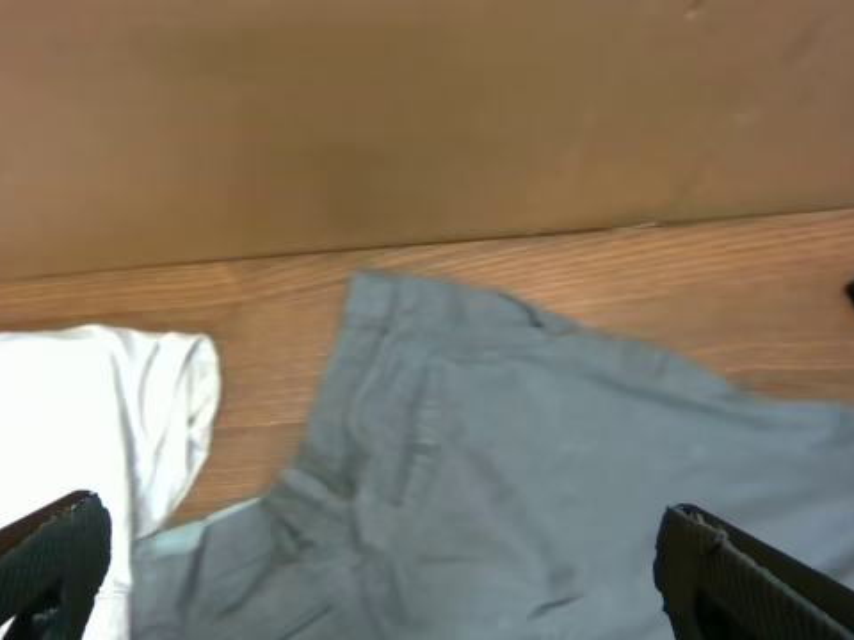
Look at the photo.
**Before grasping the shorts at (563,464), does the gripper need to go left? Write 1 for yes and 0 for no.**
0

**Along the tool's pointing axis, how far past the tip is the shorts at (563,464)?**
Looking down the gripper's axis, the fingertips are behind the shorts at (563,464) by 12.4 inches.

